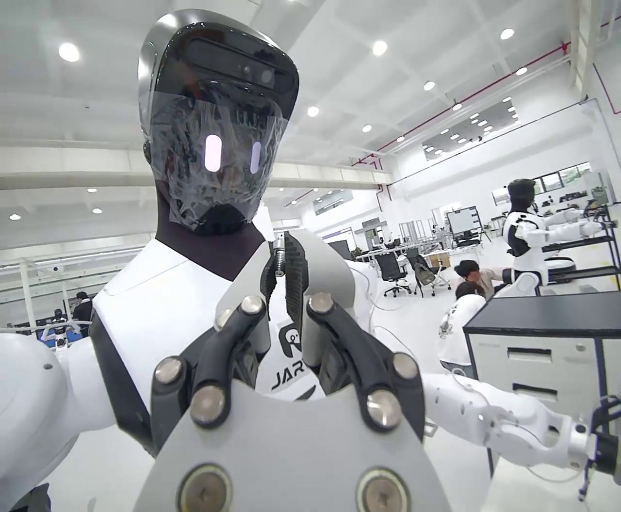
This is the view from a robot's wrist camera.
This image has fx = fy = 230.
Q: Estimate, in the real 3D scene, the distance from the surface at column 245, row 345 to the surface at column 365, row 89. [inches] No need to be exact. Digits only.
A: 207
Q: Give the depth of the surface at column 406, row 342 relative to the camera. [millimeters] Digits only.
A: 2661
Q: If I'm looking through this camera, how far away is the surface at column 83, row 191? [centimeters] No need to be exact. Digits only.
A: 447
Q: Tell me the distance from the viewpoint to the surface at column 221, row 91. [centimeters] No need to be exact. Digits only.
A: 21
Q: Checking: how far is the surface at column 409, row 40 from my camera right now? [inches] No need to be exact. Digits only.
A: 133
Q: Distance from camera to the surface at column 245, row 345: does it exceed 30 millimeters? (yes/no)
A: yes
